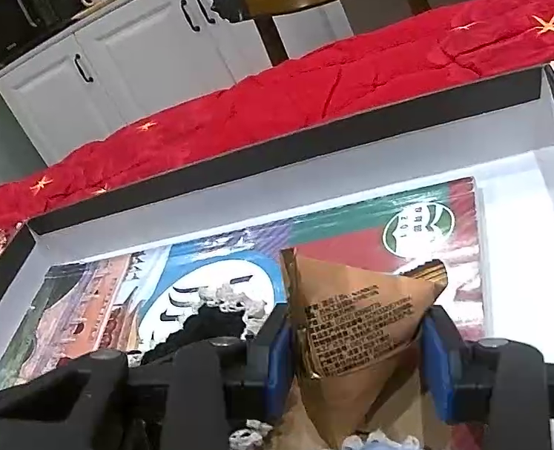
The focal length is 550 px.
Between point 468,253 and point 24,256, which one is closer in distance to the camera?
point 468,253

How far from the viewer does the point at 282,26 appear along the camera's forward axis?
1613 mm

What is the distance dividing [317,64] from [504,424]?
38.1cm

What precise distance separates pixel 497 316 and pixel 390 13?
118.1 centimetres

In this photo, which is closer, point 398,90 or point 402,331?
point 402,331

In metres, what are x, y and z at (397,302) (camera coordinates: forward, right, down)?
(0.134, 0.029, 0.019)

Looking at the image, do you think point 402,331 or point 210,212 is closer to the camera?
point 402,331

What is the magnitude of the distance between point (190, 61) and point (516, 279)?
66.94 inches

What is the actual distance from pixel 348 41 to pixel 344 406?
1.171 ft

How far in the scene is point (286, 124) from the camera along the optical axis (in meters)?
0.359

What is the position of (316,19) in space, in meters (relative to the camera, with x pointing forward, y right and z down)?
(1.590, 0.109, -0.618)

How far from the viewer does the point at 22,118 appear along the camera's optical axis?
1997 mm

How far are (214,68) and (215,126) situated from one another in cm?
141.5

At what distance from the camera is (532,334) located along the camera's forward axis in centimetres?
15.3

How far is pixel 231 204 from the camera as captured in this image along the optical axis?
11.00 inches

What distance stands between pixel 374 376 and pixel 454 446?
2.9 cm

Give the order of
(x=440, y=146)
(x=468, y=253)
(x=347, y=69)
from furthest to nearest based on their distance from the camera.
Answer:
(x=347, y=69), (x=440, y=146), (x=468, y=253)

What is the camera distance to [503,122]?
217 millimetres

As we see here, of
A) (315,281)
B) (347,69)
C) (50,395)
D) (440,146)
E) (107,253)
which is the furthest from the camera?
(347,69)

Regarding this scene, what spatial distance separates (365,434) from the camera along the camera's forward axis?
0.448 feet

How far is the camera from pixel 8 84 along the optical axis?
6.233 feet

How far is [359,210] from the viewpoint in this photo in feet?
0.785

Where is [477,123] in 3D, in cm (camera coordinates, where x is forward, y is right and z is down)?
(22.1, 8.5, -4.3)
